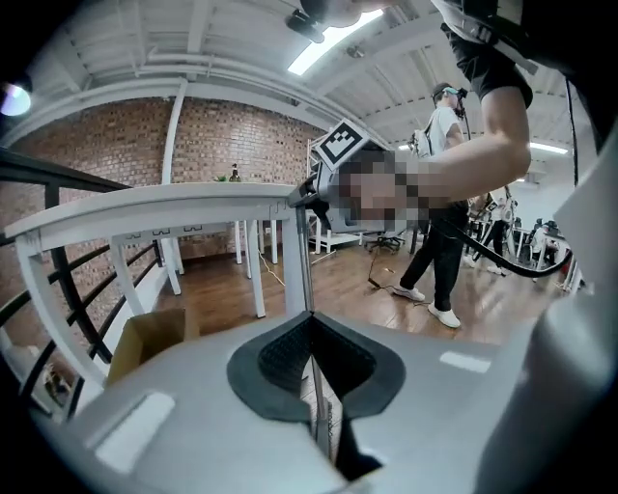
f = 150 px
The photo places the spot at 323,293 at a depth of 1.25 metres.
When the spot at 353,264 and the spot at 255,201 are compared by distance to the camera, the closer is the spot at 255,201.
Out of the spot at 196,173 and the spot at 339,184, closest to the camera is the spot at 339,184.
Between the spot at 335,307 and the spot at 334,262, the one lying at greater depth is the spot at 334,262.
